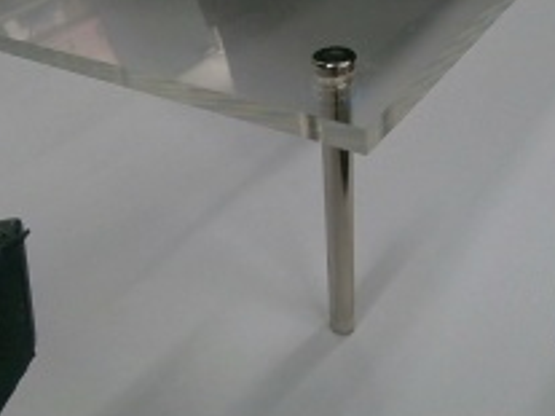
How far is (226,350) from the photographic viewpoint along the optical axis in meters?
0.14

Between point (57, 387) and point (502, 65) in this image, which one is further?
point (502, 65)

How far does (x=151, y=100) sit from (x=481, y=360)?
0.13m

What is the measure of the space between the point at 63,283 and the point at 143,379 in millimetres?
34

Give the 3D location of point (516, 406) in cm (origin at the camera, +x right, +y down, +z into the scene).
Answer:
(5.3, 4.5, 13.4)

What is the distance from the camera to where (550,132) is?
19.8cm

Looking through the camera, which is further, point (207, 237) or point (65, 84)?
point (65, 84)

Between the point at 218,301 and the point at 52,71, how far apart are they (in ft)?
0.37

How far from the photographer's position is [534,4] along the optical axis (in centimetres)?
25.8

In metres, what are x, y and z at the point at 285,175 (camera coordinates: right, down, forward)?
(0.002, -0.010, 0.175)

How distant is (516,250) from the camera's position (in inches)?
6.43

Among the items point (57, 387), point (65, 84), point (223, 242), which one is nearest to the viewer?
point (57, 387)

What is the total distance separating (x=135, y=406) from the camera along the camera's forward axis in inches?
4.91

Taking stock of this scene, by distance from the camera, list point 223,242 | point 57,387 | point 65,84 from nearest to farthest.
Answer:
point 57,387 → point 223,242 → point 65,84

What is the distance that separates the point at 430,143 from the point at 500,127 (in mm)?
27

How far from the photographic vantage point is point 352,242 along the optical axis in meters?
0.13

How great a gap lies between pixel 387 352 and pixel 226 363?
3.8 cm

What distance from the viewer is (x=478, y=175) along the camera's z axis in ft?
0.60

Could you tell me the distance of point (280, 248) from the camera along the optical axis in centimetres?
15.7

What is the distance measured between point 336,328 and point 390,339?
0.01 metres

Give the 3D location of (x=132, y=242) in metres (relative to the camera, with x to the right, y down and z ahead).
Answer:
(-0.039, 0.009, 0.154)

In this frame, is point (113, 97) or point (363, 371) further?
point (113, 97)

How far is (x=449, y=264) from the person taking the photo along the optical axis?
0.16 m
